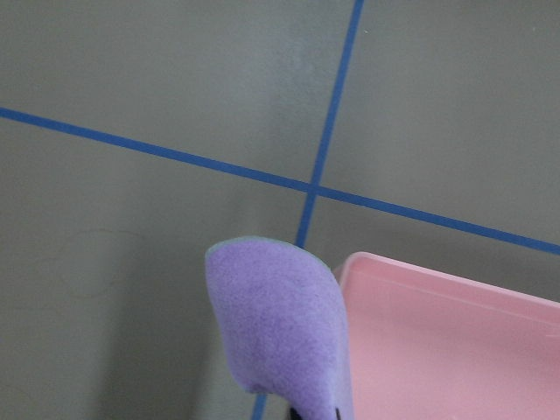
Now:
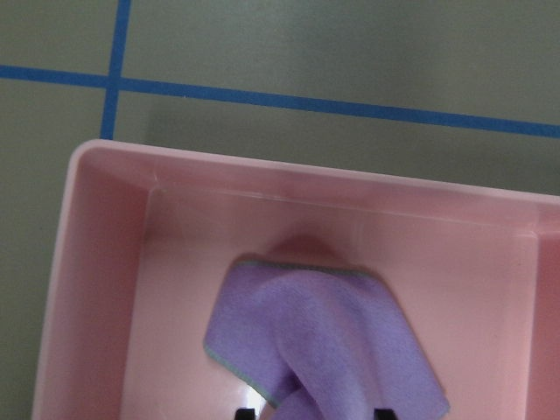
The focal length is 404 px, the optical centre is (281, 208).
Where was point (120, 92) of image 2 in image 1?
[317, 197]
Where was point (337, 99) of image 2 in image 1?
[473, 222]
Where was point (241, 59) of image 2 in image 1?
[406, 183]
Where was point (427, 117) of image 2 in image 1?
[536, 244]
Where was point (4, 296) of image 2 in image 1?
[213, 340]
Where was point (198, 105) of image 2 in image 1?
[372, 213]
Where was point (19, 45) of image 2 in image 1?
[245, 150]
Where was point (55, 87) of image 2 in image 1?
[269, 185]
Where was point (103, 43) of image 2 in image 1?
[308, 158]
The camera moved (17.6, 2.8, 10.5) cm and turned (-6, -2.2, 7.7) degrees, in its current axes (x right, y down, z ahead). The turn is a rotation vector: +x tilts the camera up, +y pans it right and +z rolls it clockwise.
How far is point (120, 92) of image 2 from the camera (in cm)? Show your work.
Match in image 1: (317, 197)
Lens distortion: small
Without the rotation = (317, 197) rotated by (6, 2.2, -7.7) degrees = (328, 149)
Parallax in x = 328 - 120 = 208 px
Pixels from centre = 328 - 281 = 47 px
Depth = (focal length * move right - pixels from centre * move ahead) / parallax = (404 * 17.6 - 47 * 10.5) / 208 = (7110.4 - 493.5) / 208 = 6616.9 / 208 = 31.8 cm
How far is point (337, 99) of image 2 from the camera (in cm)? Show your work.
Match in image 1: (473, 222)
Lens distortion: small
Without the rotation = (473, 222) rotated by (6, 2.2, -7.7) degrees = (491, 152)
Parallax in x = 491 - 337 = 154 px
Pixels from centre = 491 - 281 = 210 px
Depth = (focal length * move right - pixels from centre * move ahead) / parallax = (404 * 17.6 - 210 * 10.5) / 154 = (7110.4 - 2205) / 154 = 4905.4 / 154 = 31.9 cm
